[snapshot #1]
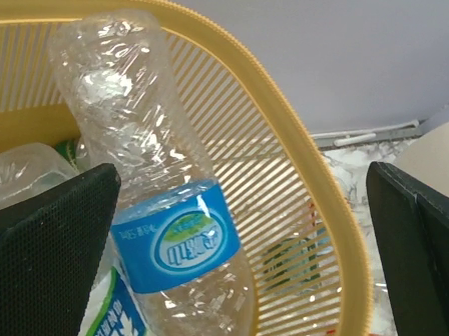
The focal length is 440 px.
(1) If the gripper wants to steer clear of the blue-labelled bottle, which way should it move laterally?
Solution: right
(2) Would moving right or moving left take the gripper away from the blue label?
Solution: right
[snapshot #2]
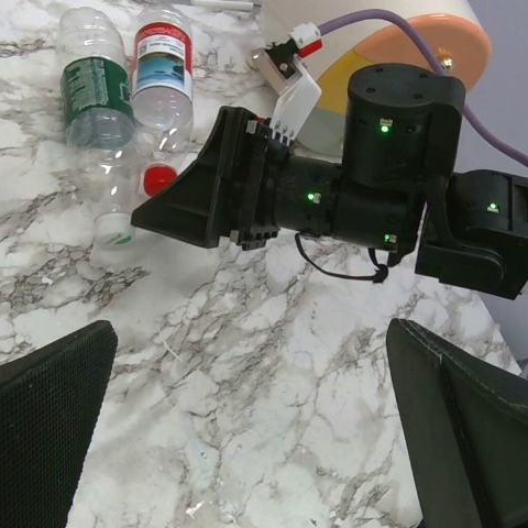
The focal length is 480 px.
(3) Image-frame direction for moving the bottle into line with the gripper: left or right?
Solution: right
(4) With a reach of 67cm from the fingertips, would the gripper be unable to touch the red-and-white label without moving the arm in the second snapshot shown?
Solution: no
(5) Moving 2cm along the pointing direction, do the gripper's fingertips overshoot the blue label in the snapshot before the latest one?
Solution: yes
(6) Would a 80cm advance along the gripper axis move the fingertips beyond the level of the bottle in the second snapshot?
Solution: yes
